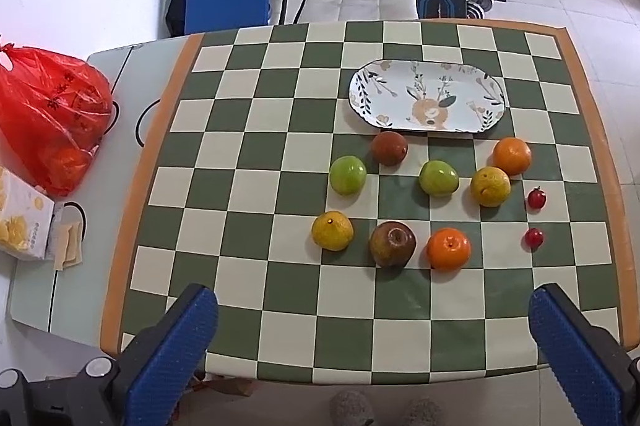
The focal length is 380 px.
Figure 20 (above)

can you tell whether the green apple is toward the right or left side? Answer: right
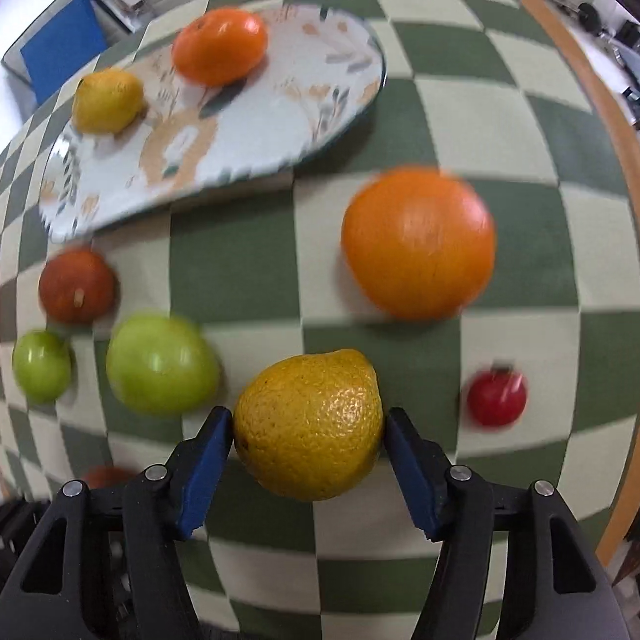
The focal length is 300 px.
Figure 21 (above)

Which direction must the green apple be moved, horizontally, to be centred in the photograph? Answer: right
